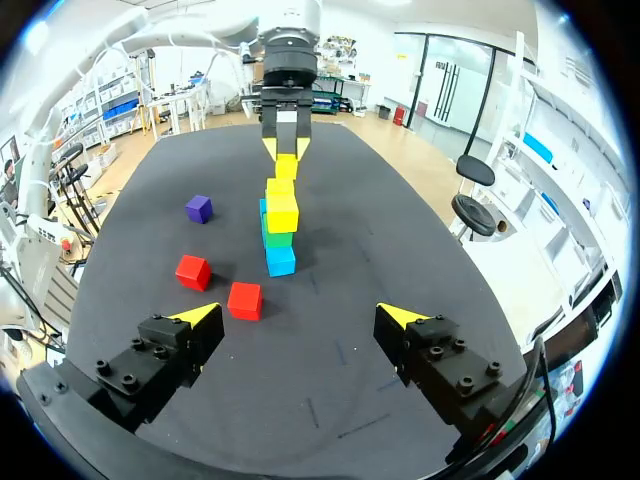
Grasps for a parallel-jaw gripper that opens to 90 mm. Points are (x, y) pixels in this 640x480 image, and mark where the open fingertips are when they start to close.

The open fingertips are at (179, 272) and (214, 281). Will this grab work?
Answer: Yes

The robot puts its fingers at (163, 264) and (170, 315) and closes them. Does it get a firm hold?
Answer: No

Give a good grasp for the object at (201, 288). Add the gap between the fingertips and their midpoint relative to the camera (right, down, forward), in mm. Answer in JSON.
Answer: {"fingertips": [[167, 289], [227, 264]], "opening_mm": 85, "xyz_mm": [-134, 54, 229]}

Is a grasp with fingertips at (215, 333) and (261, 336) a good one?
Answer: No

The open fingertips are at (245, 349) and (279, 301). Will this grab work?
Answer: No

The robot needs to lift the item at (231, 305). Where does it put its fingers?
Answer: [[225, 302], [271, 308]]

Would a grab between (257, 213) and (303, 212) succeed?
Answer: Yes

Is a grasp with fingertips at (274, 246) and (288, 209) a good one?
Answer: No

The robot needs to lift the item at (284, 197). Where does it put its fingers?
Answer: [[258, 220], [302, 218]]

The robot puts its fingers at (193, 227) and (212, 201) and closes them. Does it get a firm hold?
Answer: Yes

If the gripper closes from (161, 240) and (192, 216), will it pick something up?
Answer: No

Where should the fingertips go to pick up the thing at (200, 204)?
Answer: [[187, 225], [217, 203]]

